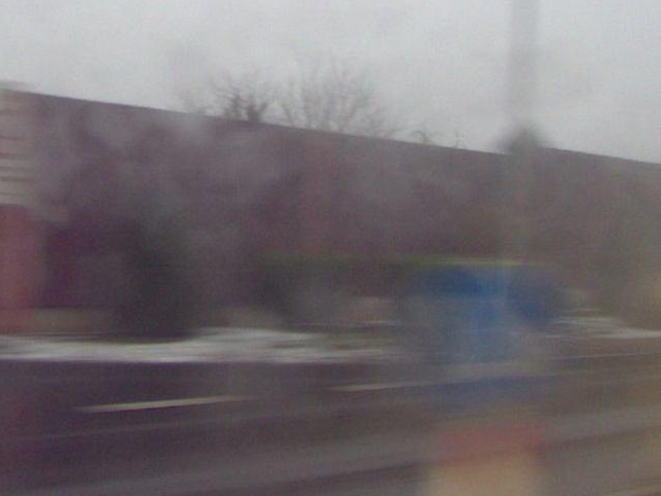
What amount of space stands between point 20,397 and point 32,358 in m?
2.95

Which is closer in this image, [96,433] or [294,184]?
[96,433]

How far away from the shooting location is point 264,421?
578 inches

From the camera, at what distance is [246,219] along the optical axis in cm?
1628

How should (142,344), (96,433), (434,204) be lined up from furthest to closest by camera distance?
(434,204)
(96,433)
(142,344)

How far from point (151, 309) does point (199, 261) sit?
3.01ft

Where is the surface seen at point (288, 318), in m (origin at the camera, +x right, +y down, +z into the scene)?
(-0.65, 1.00, 15.35)

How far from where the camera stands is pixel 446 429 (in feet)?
47.6

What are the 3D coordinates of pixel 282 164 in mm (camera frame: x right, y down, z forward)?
(-807, -1317, 16822)

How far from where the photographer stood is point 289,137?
16.9 meters

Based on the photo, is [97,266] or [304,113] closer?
[97,266]

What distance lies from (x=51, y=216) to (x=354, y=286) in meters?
6.74

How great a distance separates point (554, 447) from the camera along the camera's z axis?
4.10m

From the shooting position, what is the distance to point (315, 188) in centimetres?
1764

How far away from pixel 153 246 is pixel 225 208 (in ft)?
10.6

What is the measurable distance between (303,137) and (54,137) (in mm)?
5033

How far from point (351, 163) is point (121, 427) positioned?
7278mm

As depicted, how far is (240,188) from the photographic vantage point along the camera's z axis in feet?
53.1

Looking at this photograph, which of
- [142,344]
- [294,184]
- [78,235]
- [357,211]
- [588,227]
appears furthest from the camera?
[588,227]

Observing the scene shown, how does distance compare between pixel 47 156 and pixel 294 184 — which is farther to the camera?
pixel 294 184

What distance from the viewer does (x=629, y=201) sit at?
2131 cm

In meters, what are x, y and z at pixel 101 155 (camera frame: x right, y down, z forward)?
(-3.19, -1.25, 14.00)

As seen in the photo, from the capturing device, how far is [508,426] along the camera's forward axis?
6.32 meters
